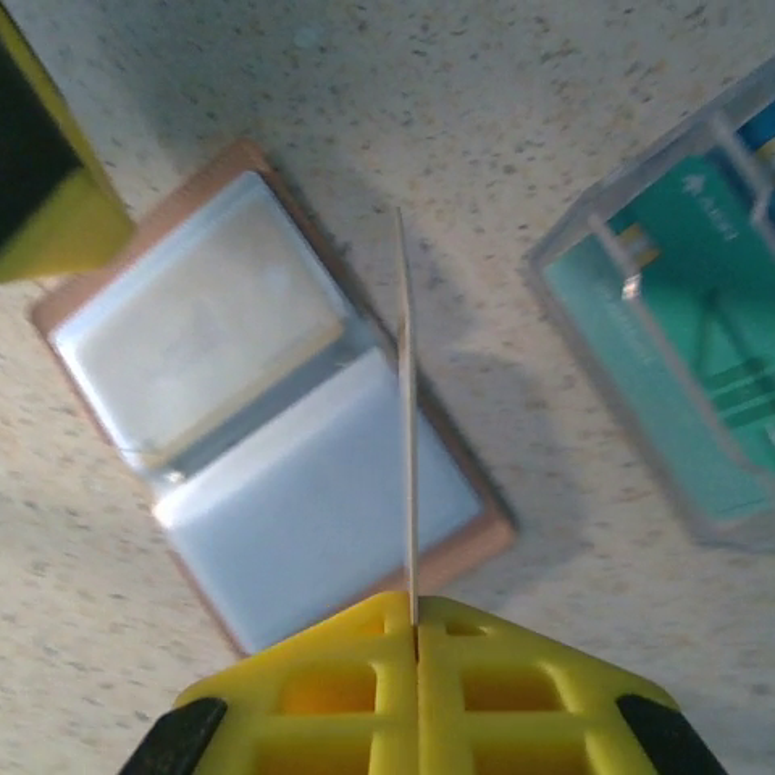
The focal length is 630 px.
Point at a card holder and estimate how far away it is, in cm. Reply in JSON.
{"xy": [225, 354], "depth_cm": 20.7}
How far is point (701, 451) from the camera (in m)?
0.177
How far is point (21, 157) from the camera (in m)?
0.125
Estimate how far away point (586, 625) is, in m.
0.199
